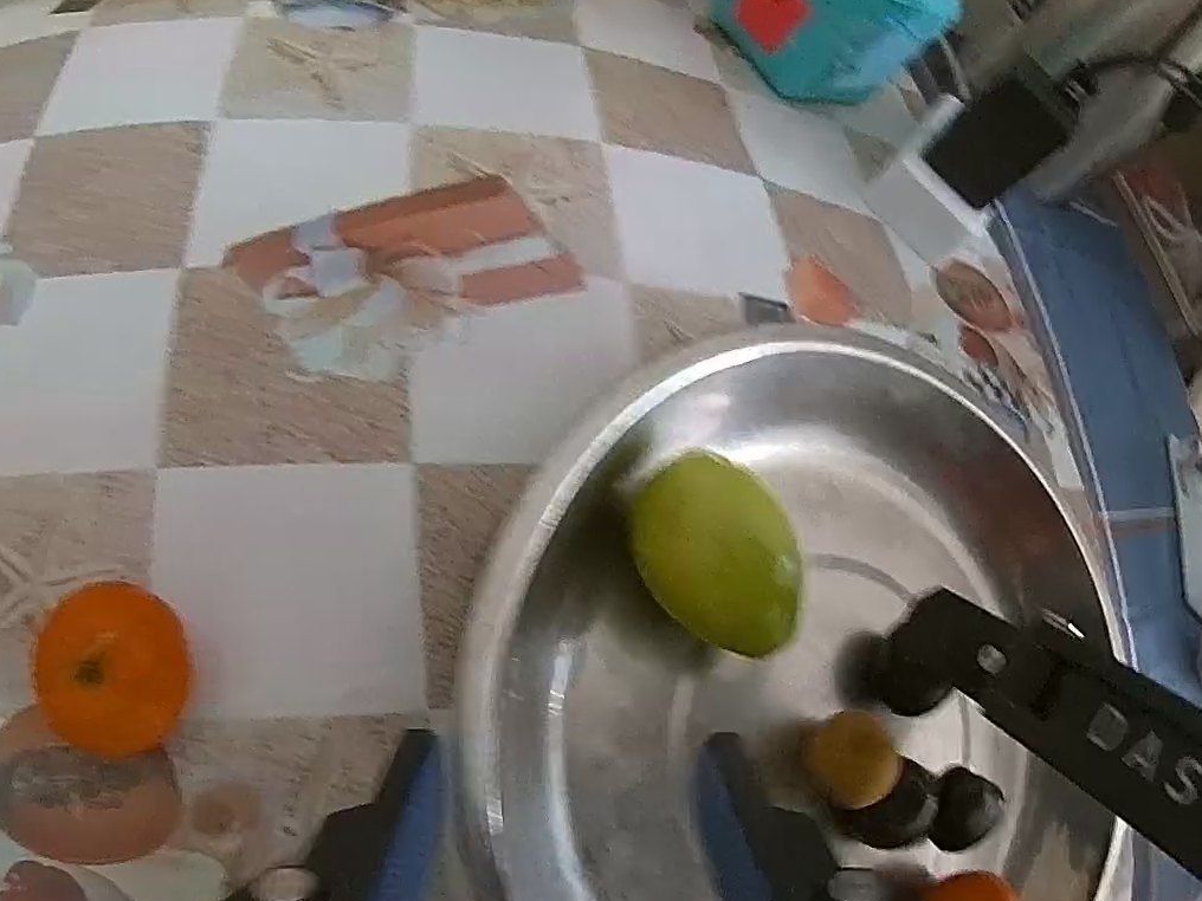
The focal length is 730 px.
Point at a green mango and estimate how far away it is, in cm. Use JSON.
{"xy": [713, 553], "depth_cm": 16.0}
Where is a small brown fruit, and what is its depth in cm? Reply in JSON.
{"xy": [848, 759], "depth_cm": 16.7}
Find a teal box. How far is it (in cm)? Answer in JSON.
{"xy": [827, 7], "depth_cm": 21.8}
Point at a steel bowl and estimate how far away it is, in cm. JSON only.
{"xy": [550, 577], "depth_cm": 15.9}
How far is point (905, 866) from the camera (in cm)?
19.0
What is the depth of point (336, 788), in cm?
15.2
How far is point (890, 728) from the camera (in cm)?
20.0
